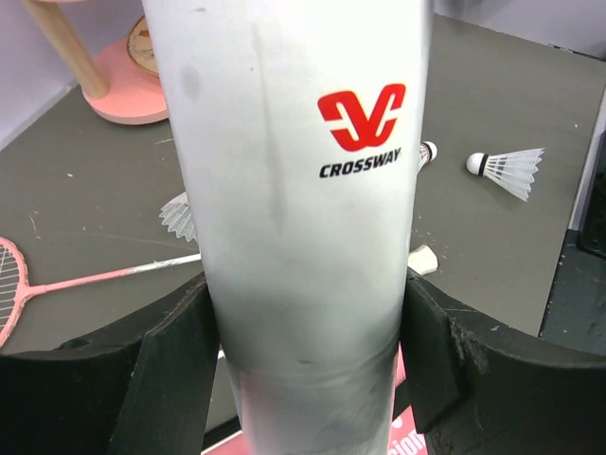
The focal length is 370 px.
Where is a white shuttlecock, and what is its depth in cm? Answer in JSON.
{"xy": [509, 171], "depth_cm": 43.2}
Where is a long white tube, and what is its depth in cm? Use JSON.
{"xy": [295, 97], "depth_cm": 7.2}
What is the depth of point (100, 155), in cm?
49.6
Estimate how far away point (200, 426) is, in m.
0.117
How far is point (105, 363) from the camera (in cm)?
6.4
